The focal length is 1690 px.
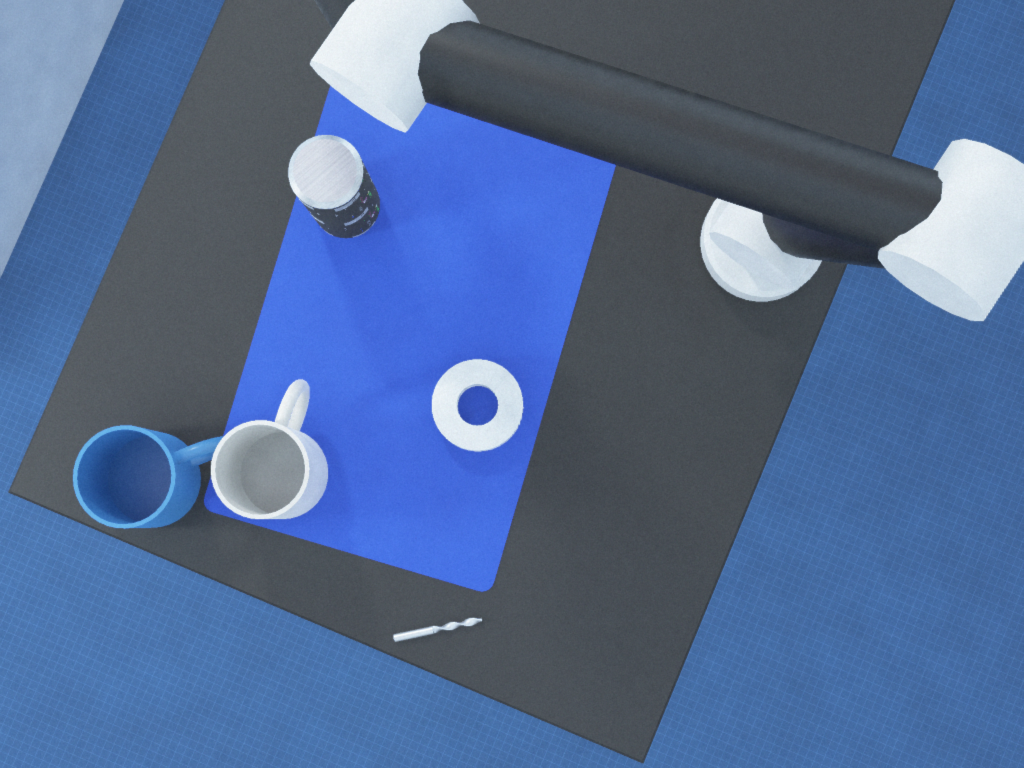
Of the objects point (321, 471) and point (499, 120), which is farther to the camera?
point (321, 471)

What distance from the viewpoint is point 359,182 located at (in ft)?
3.91

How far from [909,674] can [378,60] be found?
49.38 inches

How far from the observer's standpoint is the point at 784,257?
46.01 inches

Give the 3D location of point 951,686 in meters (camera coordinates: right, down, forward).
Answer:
(0.513, 0.353, 1.976)

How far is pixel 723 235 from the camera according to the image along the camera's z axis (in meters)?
1.18

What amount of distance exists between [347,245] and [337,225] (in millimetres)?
63

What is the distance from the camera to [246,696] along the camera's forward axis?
1.99 m

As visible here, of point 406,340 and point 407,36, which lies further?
point 406,340

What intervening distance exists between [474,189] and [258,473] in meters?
0.28

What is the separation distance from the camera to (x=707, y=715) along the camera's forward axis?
197.8cm

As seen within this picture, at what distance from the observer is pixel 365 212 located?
4.141 ft

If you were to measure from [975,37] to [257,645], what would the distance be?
1124mm

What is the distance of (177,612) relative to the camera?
199.9 centimetres

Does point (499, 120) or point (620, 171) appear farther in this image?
point (620, 171)

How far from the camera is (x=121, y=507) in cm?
130.4

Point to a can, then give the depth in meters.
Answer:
[334,186], 1.189 meters

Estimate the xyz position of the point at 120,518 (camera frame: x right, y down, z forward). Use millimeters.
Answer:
(-294, 101, 1272)
